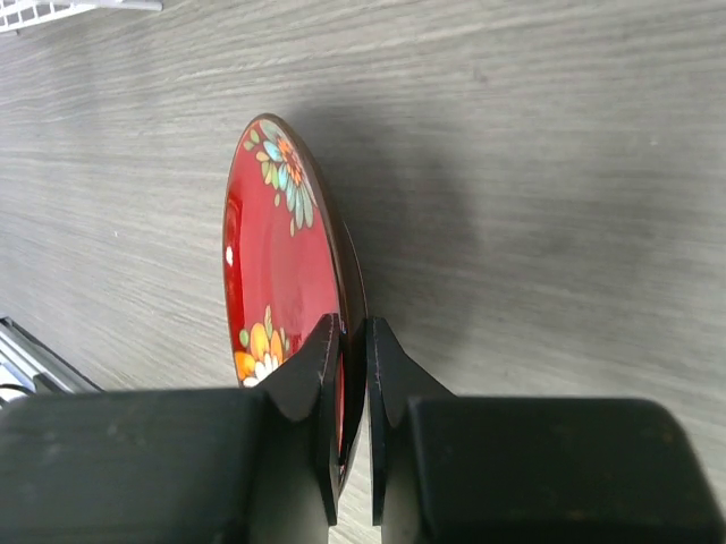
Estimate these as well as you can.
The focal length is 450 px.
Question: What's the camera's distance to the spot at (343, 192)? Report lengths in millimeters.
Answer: around 194 mm

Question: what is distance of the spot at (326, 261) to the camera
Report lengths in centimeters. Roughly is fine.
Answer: around 16 cm

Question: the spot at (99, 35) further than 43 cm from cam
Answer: no

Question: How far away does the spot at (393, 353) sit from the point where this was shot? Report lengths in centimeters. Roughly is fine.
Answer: around 11 cm

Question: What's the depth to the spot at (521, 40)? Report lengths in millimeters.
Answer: around 136 mm

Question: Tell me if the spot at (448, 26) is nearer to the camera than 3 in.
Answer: no

